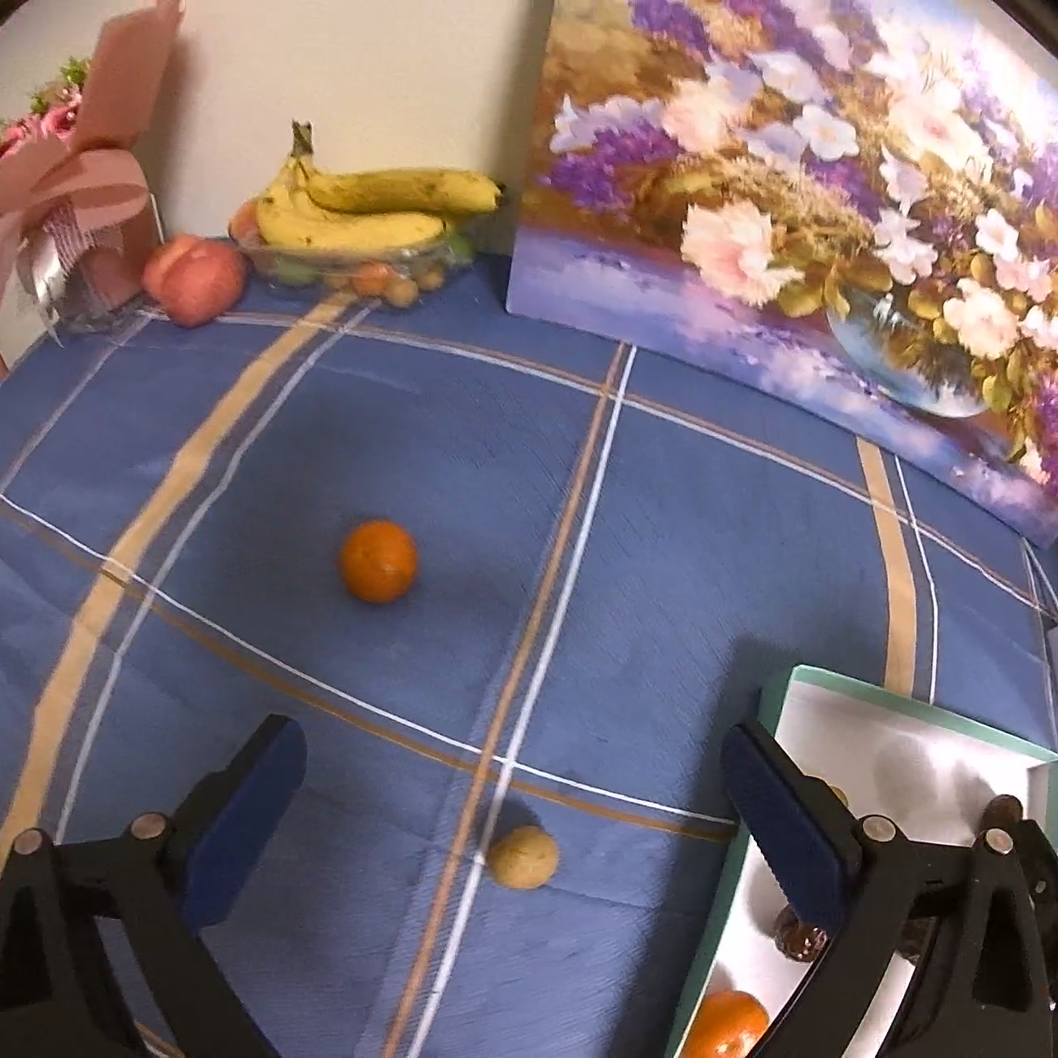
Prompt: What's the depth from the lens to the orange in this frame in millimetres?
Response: 208 millimeters

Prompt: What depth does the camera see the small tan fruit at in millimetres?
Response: 159 millimeters

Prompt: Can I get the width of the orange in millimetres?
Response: 36 millimeters

